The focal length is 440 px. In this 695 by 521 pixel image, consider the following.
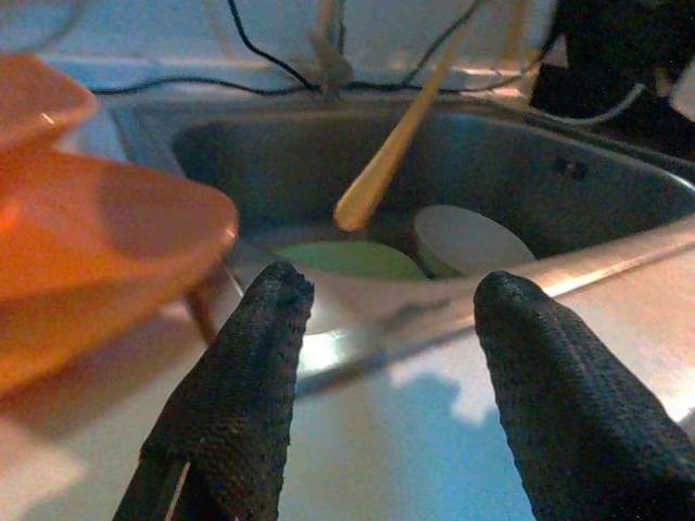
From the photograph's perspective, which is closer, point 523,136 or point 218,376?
point 218,376

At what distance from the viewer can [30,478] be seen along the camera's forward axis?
12.5cm

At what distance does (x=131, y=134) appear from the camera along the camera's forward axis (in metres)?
0.39

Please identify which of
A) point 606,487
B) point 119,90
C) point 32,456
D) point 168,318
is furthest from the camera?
point 119,90

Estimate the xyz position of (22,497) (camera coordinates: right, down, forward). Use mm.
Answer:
(-90, 63, 120)

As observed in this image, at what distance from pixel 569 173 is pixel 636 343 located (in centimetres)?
40.6

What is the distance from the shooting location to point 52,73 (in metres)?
0.25

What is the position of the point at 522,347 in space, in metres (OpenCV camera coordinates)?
(0.031, 0.015, 0.079)

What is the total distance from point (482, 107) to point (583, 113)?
138 mm

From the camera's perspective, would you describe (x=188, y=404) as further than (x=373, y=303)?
No

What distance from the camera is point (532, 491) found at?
74mm

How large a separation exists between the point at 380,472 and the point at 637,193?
48.6 cm

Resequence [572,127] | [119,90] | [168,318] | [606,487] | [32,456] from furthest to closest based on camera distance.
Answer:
[572,127]
[119,90]
[168,318]
[32,456]
[606,487]

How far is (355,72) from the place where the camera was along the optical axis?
64.0 centimetres

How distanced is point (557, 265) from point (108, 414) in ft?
0.77

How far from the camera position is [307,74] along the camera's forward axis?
0.58 meters

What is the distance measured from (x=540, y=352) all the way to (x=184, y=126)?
0.44 meters

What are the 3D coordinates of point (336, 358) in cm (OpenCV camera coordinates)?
(-0.6, 3.7, 17.6)

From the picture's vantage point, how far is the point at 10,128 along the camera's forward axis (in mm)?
154

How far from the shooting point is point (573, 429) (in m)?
0.06

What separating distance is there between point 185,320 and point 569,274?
20.3cm

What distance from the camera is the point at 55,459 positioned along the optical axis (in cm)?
13.0

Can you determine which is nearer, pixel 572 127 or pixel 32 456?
pixel 32 456
